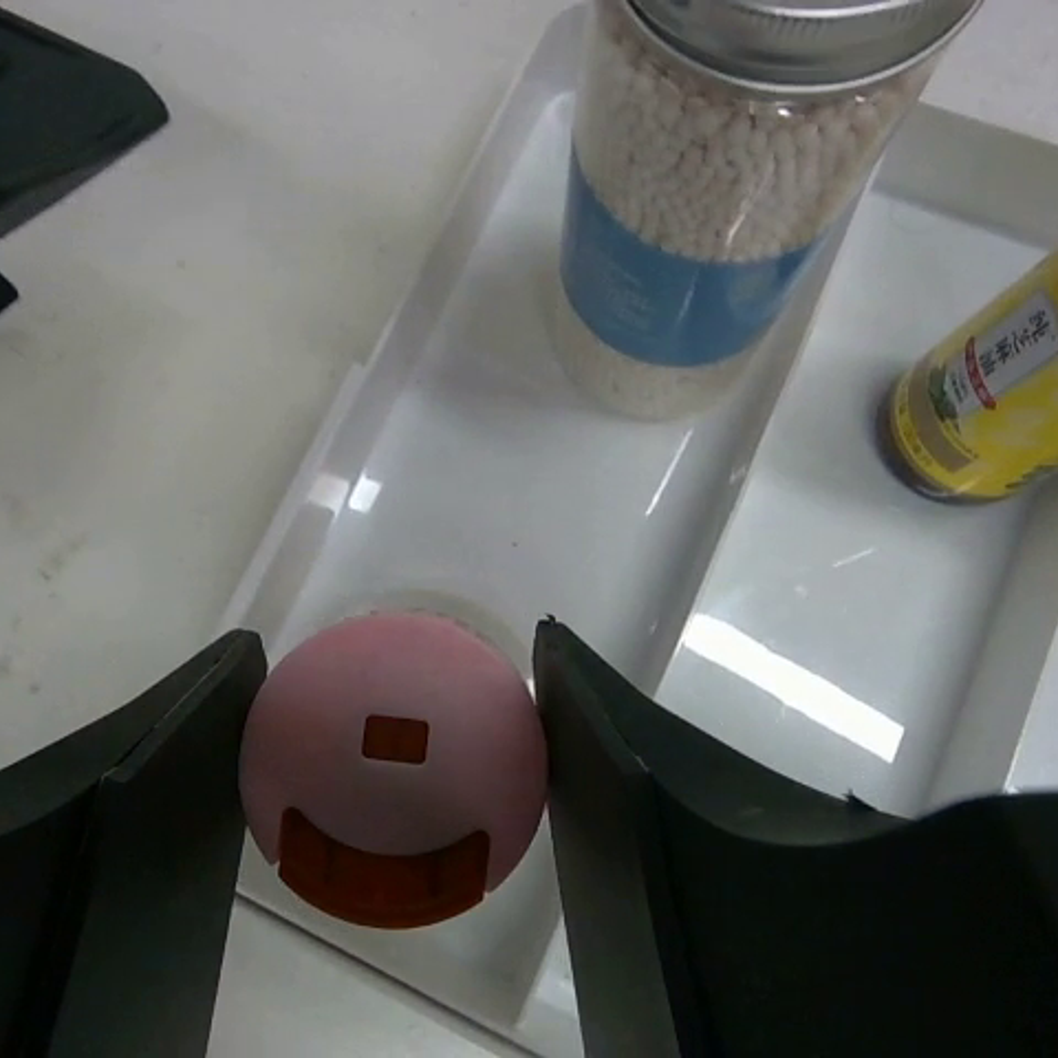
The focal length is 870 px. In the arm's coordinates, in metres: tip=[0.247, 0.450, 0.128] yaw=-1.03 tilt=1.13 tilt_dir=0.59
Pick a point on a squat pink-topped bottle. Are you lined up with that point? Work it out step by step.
Squat pink-topped bottle: at (393, 759)
Going straight down, the gripper lands at: (398, 649)
Offset right in the picture ~ 0.002 m
Offset up in the picture ~ -0.019 m
Picture right, in the arm's axes = (cos(yaw), sin(yaw)) = (cos(-1.03), sin(-1.03)) = (0.515, -0.857)
Picture up, in the arm's axes = (-sin(yaw), cos(yaw)) = (0.857, 0.515)
Move = offset right * picture right + offset up * picture up = 0.002 * (0.515, -0.857) + (-0.019) * (0.857, 0.515) = (-0.015, -0.011) m
Goal = tip + move = (0.247, 0.450) + (-0.015, -0.011) = (0.232, 0.439) m
Distance to move = sqrt((-0.015)**2 + (-0.011)**2) = 0.019 m
Lined up (within 0.02 m)? 0.019 < 0.02, so yes
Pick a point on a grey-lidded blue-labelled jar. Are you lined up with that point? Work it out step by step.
Grey-lidded blue-labelled jar: at (750, 201)
Going straight down, the gripper lands at: (398, 649)
Offset right in the picture ~ 0.065 m
Offset up in the picture ~ 0.077 m
Picture right, in the arm's axes = (cos(yaw), sin(yaw)) = (cos(-1.03), sin(-1.03)) = (0.515, -0.857)
Picture up, in the arm's axes = (-sin(yaw), cos(yaw)) = (0.857, 0.515)
Move = offset right * picture right + offset up * picture up = 0.065 * (0.515, -0.857) + 0.077 * (0.857, 0.515) = (0.099, -0.016) m
Goal = tip + move = (0.247, 0.450) + (0.099, -0.016) = (0.346, 0.434) m
Distance to move = sqrt(0.099**2 + (-0.016)**2) = 0.100 m
Lined up (within 0.02 m)? 0.100 >= 0.02, so no
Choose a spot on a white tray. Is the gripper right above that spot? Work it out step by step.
White tray: at (380, 419)
Going straight down, the gripper lands at: (398, 649)
Offset right in the picture ~ -0.019 m
Offset up in the picture ~ 0.081 m
Picture right, in the arm's axes = (cos(yaw), sin(yaw)) = (cos(-1.03), sin(-1.03)) = (0.515, -0.857)
Picture up, in the arm's axes = (-sin(yaw), cos(yaw)) = (0.857, 0.515)
Move = offset right * picture right + offset up * picture up = -0.019 * (0.515, -0.857) + 0.081 * (0.857, 0.515) = (0.060, 0.058) m
Goal = tip + move = (0.247, 0.450) + (0.060, 0.058) = (0.307, 0.508) m
Distance to move = sqrt(0.060**2 + 0.058**2) = 0.083 m
Lined up (within 0.02 m)? 0.083 >= 0.02, so no
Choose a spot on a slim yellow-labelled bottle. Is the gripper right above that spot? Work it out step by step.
Slim yellow-labelled bottle: at (1021, 362)
Going straight down, the gripper lands at: (398, 649)
Offset right in the picture ~ 0.130 m
Offset up in the picture ~ 0.062 m
Picture right, in the arm's axes = (cos(yaw), sin(yaw)) = (cos(-1.03), sin(-1.03)) = (0.515, -0.857)
Picture up, in the arm's axes = (-sin(yaw), cos(yaw)) = (0.857, 0.515)
Move = offset right * picture right + offset up * picture up = 0.130 * (0.515, -0.857) + 0.062 * (0.857, 0.515) = (0.120, -0.079) m
Goal = tip + move = (0.247, 0.450) + (0.120, -0.079) = (0.367, 0.371) m
Distance to move = sqrt(0.120**2 + (-0.079)**2) = 0.144 m
Lined up (within 0.02 m)? 0.144 >= 0.02, so no
